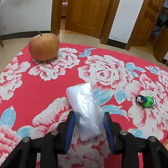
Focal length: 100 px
In three-dimensional space, how far apart are pixel (46, 100) and pixel (155, 29), in cm? Digits only.
Answer: 416.4
Distance from pixel (97, 12) to pixel (28, 21), in cm? Digits only.
Answer: 122.2
Pixel (111, 70) closer than pixel (28, 21)?
Answer: yep
How distant is pixel (111, 70) from pixel (53, 52), in cm? Digits only.
Answer: 13.6
Camera-wise, pixel (97, 12) or pixel (155, 29), which is closer?
Answer: pixel (97, 12)
What is the distance between the camera and pixel (41, 142), in cm? Digits only.
Answer: 6.6
